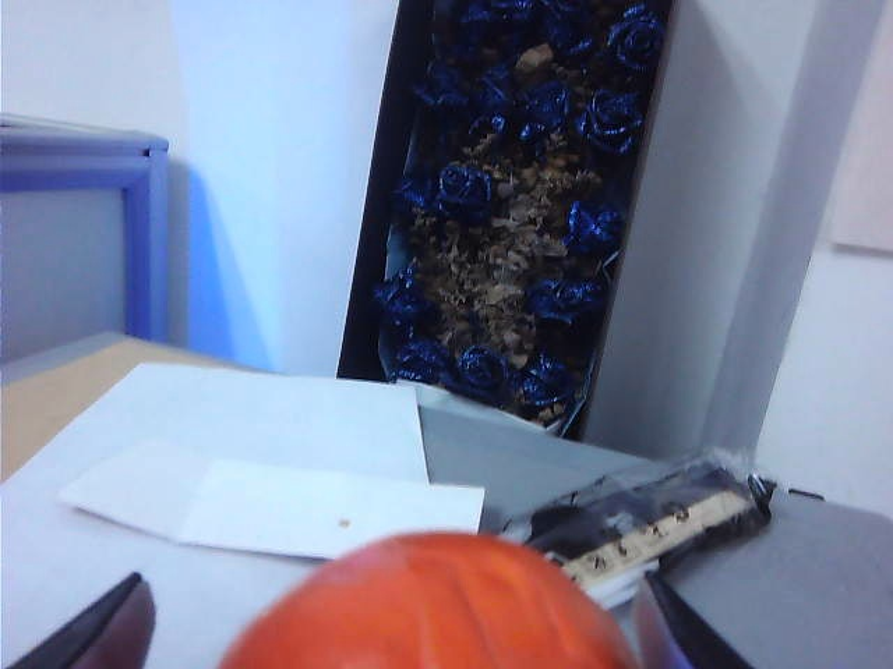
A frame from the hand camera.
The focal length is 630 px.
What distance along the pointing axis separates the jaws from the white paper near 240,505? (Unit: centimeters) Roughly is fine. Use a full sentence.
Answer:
In the gripper's forward direction, the gap from the tips to the white paper near 240,505 measures 10 cm.
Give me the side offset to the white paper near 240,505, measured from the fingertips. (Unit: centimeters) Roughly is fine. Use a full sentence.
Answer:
To line the gripper up with the white paper near 240,505, it needs to move 7 cm to the left.
